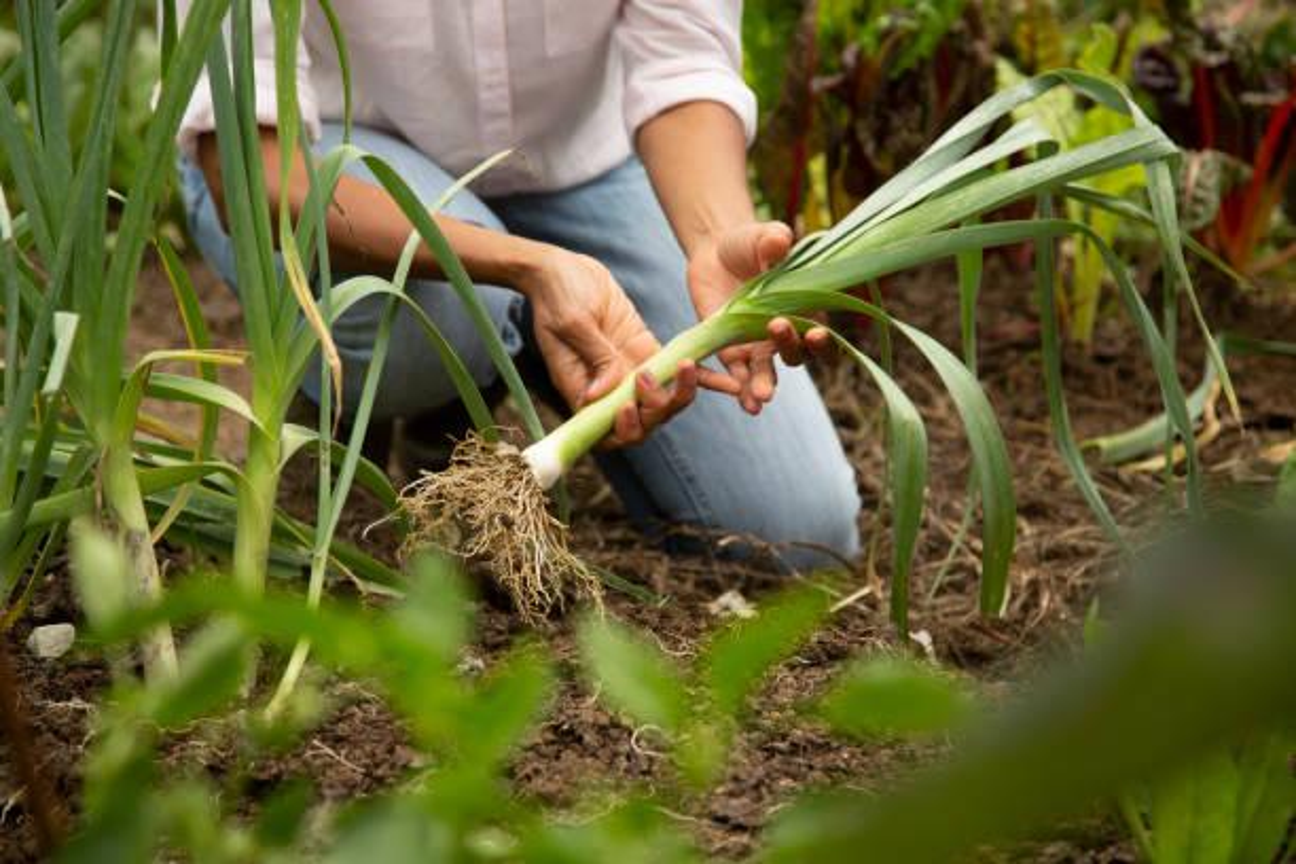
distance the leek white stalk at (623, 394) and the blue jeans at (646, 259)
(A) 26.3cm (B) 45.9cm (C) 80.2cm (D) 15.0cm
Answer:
B
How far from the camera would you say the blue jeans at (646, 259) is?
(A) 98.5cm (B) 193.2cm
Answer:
B
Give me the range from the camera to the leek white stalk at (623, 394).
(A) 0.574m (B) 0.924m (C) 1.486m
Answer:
C
